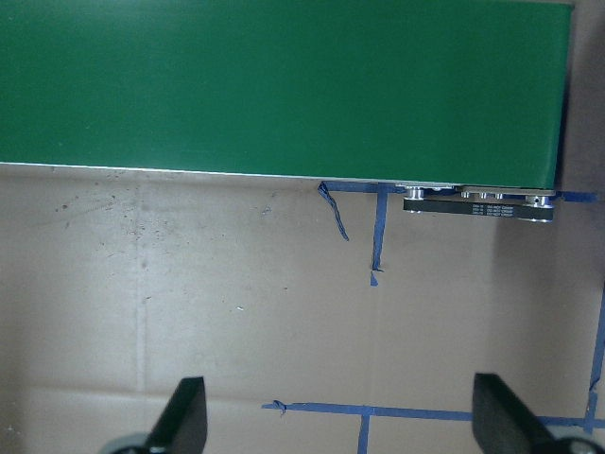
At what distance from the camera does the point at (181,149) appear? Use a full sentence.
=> The distance from the camera to the point at (181,149) is 14.9 inches.
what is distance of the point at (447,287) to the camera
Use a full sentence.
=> By my estimate, the point at (447,287) is 18.0 inches from the camera.
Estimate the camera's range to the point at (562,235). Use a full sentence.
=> The camera is separated from the point at (562,235) by 17.6 inches.
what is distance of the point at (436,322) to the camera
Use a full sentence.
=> Seen from the camera, the point at (436,322) lies at a depth of 18.2 inches.
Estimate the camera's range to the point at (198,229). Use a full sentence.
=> The point at (198,229) lies at roughly 18.1 inches from the camera.
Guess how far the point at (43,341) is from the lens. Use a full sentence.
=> The camera sees the point at (43,341) at a depth of 18.9 inches.
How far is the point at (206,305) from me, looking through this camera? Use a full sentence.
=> From where the picture was taken, the point at (206,305) is about 18.4 inches away.
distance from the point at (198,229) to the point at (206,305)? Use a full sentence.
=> As the crow flies, the point at (198,229) to the point at (206,305) is 3.2 inches.
